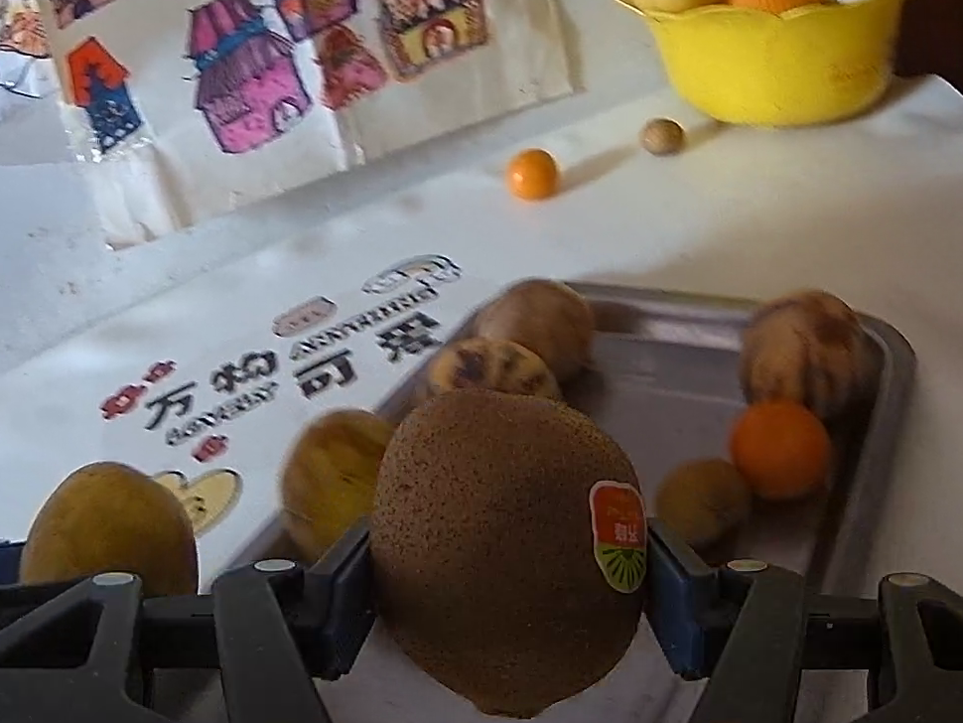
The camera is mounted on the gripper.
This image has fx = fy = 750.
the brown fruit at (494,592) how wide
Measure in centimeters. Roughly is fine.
4

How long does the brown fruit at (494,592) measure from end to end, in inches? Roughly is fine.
2

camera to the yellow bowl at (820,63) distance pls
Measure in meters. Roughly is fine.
0.42

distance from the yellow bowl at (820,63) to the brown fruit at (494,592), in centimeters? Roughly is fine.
43

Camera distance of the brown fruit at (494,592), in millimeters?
111

